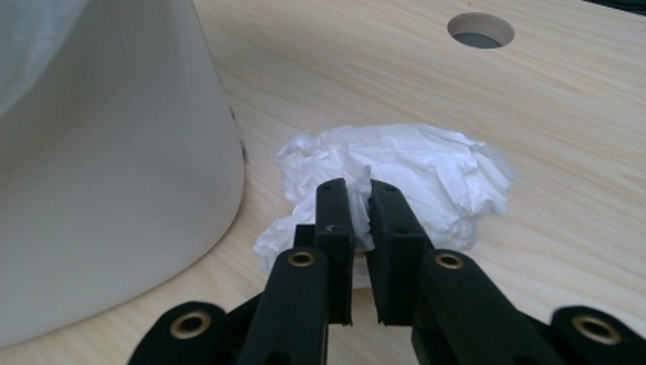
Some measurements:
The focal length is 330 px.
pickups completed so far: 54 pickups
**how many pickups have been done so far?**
54 pickups have been completed so far.

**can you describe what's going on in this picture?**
a black two-fingered gripper is closing in on a crumpled white tissue on a pale wooden surface. a large whitish container with a rounded side stands on the left, and there's a round hole in the surface near the top right.

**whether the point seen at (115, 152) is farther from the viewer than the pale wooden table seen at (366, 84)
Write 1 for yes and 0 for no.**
0

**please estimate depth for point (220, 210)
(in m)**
0.150 meters

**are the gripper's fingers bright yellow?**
no, they're black

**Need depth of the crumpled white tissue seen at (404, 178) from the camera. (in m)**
0.124 meters

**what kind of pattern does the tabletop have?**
light wood grain

